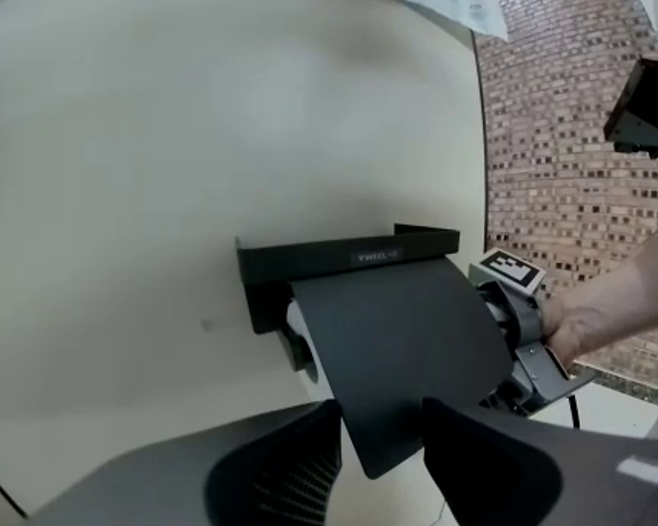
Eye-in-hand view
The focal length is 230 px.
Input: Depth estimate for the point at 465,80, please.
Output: The point at 465,80 has a depth from the camera of 30.6 centimetres.
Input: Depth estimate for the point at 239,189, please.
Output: The point at 239,189 has a depth from the camera of 21.2 centimetres.
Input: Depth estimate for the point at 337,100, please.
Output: The point at 337,100 has a depth from the camera of 23.5 centimetres.
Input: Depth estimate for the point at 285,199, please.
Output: The point at 285,199 has a depth from the camera of 22.8 centimetres.
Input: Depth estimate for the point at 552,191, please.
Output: The point at 552,191 has a depth from the camera of 122.2 centimetres.
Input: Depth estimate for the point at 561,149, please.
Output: The point at 561,149 has a depth from the camera of 110.4 centimetres.
